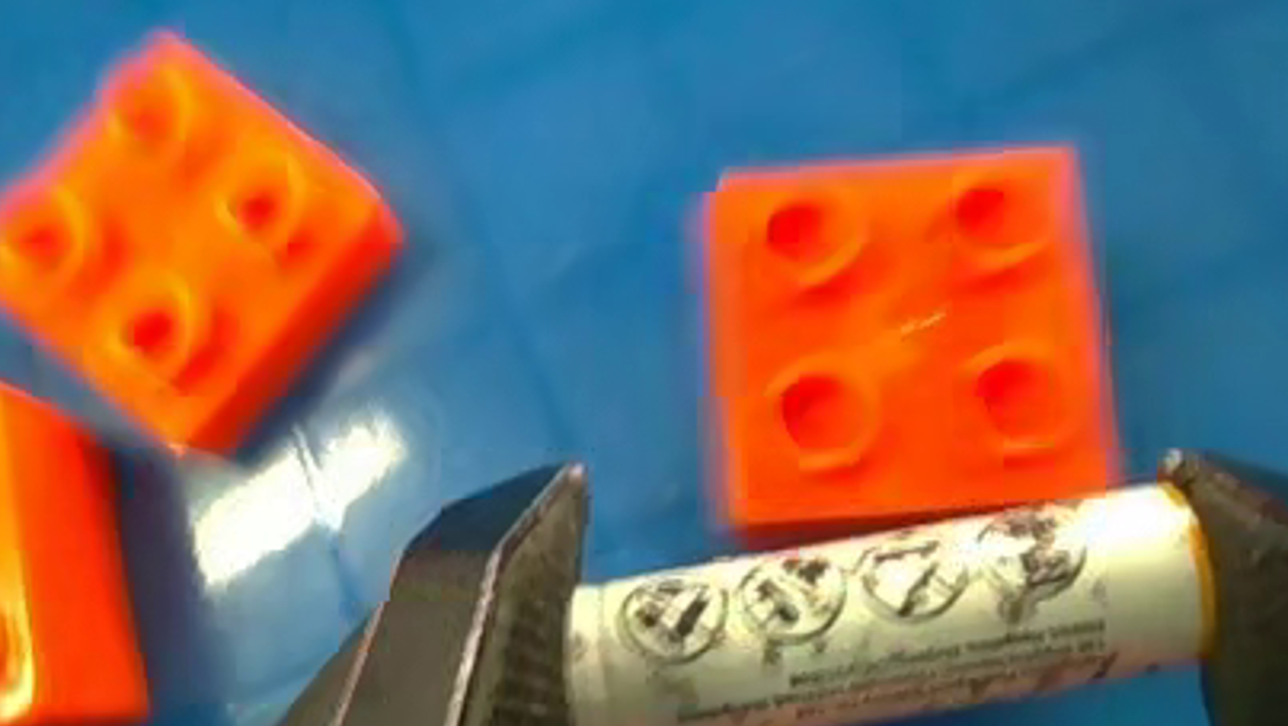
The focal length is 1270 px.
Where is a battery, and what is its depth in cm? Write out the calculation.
Pixel: (883, 618)
Edges: (871, 535), (904, 715)
Size in the image = √((904 - 871)² + (715 - 535)²) = 183 px
Actual size ≈ 1.4 cm
Depth = focal length · actual size / size in the image = 1270 · 1.4 / 183 = 9.7 cm
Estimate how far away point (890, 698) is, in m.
0.095
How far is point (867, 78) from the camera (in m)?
0.141
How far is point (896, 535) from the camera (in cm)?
9.8
